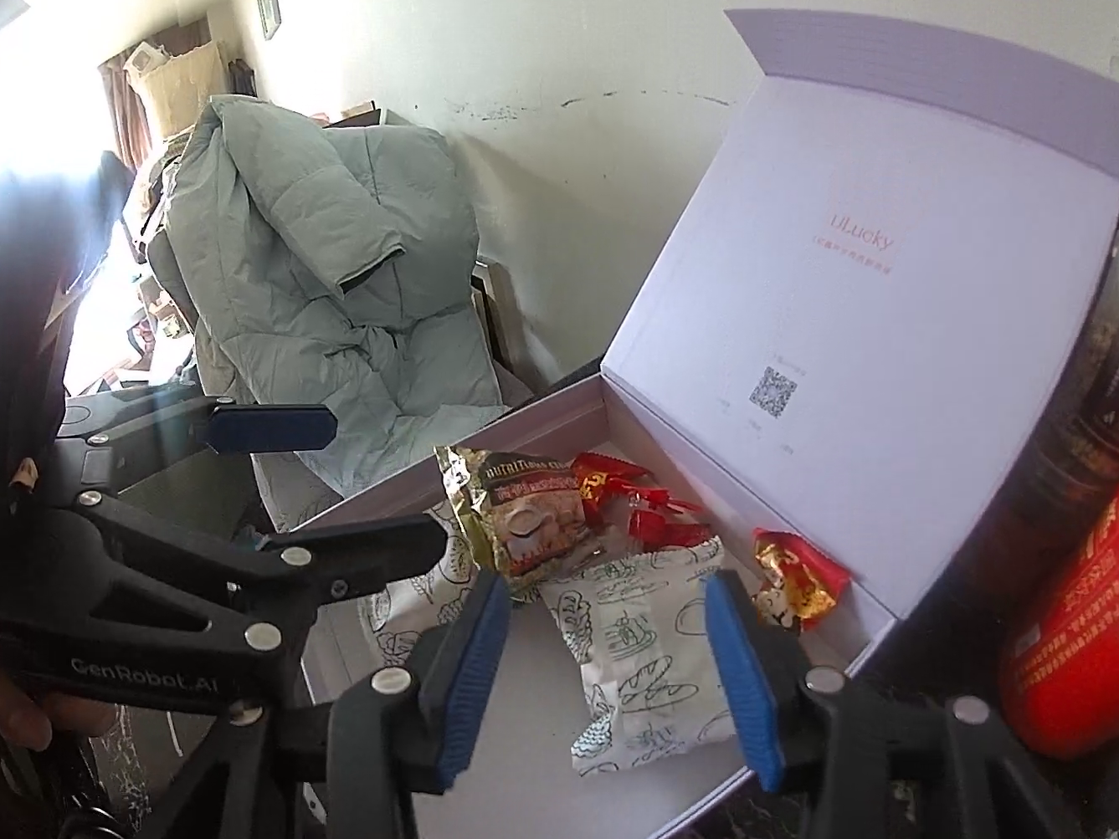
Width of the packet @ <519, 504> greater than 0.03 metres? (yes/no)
Yes

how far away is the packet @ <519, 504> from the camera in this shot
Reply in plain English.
The distance from the camera to the packet @ <519, 504> is 0.22 metres.

